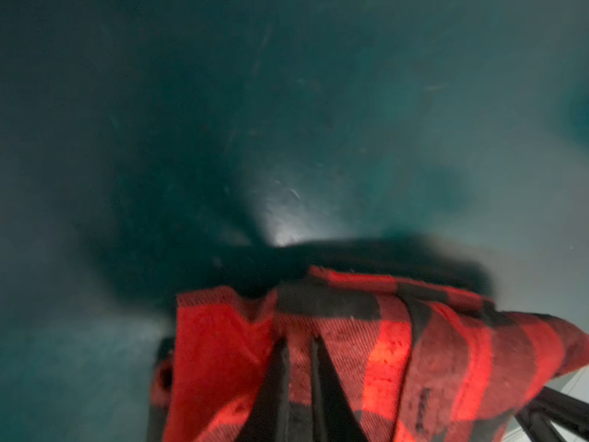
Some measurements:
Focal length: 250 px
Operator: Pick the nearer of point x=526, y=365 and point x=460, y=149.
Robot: point x=460, y=149
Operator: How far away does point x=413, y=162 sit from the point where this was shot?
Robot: 9 cm
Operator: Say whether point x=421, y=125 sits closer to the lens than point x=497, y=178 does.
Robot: yes
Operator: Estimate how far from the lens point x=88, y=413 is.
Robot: 9 cm
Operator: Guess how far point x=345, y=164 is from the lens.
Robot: 8 cm
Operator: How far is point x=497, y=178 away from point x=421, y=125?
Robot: 6 cm
